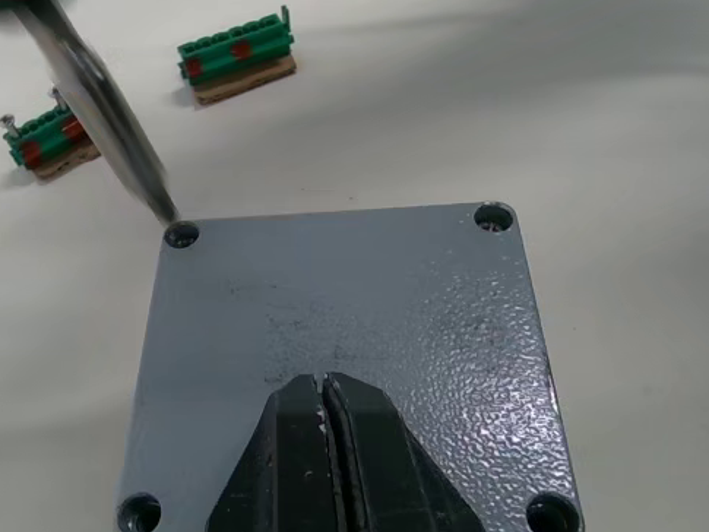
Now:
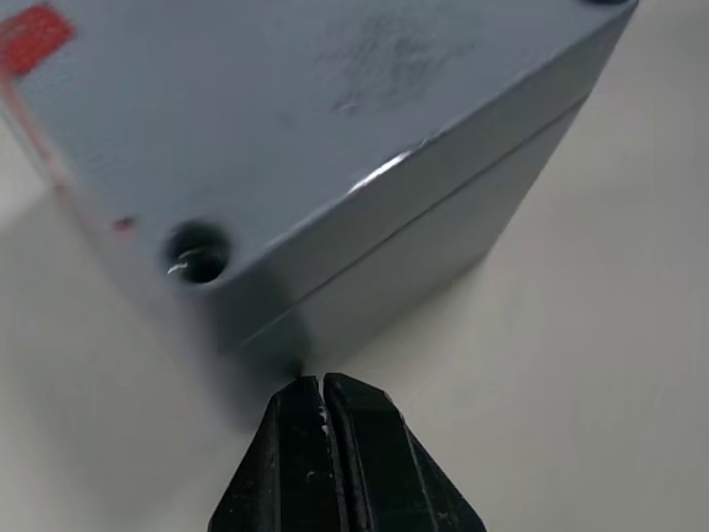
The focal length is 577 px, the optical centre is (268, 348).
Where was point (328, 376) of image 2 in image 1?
on the gripper
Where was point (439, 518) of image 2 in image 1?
on the gripper
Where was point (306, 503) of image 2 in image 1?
on the gripper
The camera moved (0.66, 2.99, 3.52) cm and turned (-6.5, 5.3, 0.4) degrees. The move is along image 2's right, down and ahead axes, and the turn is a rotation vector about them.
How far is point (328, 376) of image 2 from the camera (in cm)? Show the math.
Match in image 1: it moves with the camera, so can't triangulate
Depth by eye ≈ 8.4 cm
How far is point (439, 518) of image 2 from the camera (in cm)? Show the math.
Match in image 1: it moves with the camera, so can't triangulate
Depth by eye ≈ 6.2 cm
